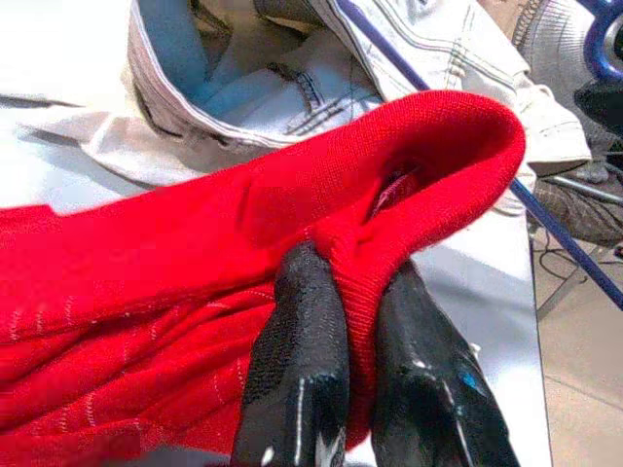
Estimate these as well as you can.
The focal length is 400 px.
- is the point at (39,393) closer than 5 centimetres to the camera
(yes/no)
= No.
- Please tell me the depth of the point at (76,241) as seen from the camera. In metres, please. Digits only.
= 0.135
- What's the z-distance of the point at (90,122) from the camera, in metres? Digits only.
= 0.256
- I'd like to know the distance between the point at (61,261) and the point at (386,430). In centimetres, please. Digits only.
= 12.0
